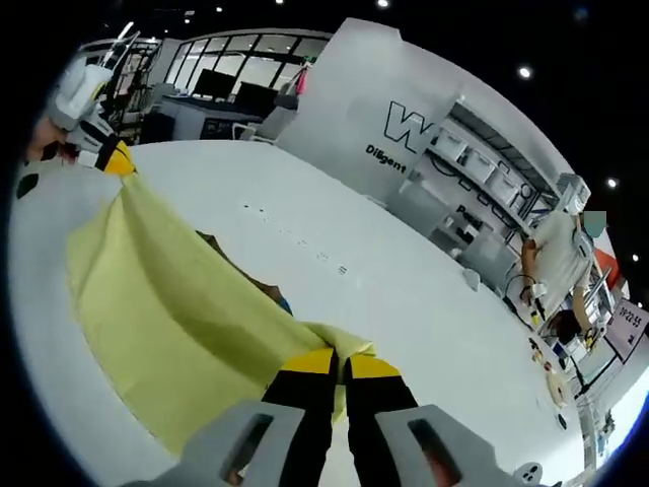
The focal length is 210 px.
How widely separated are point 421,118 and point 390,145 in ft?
1.712

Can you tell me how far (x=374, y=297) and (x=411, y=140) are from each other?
238.7 centimetres

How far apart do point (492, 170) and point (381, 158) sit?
127.7 cm

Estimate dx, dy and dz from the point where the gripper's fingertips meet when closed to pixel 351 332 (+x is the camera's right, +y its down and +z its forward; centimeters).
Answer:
(0.8, 4.9, 14.5)

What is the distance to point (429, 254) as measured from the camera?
72.0 cm

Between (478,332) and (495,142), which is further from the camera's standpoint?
(495,142)

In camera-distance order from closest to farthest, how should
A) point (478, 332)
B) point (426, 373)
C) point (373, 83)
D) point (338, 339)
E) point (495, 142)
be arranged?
point (338, 339), point (426, 373), point (478, 332), point (495, 142), point (373, 83)

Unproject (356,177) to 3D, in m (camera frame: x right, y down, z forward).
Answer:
(0.236, -0.938, 2.480)

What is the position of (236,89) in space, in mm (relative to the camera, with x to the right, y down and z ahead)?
(-1835, -3012, 2732)

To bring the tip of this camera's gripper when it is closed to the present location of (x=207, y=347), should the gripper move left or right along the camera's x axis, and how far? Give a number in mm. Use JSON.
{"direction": "left", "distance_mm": 119}

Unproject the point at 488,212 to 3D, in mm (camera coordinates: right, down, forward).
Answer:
(1842, -508, 2107)

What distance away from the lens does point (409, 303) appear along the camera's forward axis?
1.294ft

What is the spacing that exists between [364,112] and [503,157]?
177.2 cm

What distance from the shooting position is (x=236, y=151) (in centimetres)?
64.2

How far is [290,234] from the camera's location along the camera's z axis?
38.8cm

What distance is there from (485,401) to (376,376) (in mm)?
378

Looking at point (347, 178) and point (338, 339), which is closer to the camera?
point (338, 339)

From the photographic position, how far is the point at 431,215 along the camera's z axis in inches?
62.87

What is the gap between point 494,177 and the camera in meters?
1.505

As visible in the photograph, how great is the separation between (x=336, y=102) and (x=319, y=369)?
2.784 m

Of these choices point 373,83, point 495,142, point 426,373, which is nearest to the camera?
point 426,373

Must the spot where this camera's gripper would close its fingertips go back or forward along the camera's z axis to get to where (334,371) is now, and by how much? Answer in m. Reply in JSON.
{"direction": "back", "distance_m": 0.035}

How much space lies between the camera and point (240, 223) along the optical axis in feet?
1.119

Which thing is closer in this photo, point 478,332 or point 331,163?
point 478,332

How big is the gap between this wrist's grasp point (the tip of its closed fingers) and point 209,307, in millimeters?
107

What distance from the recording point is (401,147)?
86.52 inches

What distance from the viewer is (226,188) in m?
0.413
